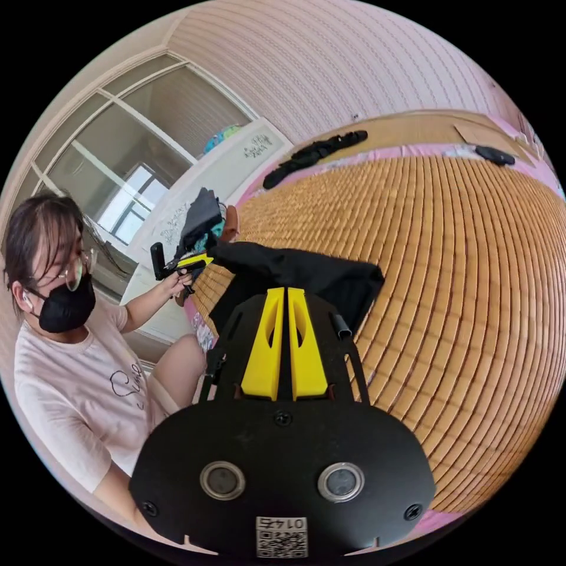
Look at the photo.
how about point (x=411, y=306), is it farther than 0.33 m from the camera No
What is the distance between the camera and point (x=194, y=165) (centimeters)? 105.1
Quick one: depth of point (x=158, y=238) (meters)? 1.027
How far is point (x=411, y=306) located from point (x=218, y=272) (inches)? 29.6
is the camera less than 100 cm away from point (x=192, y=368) Yes
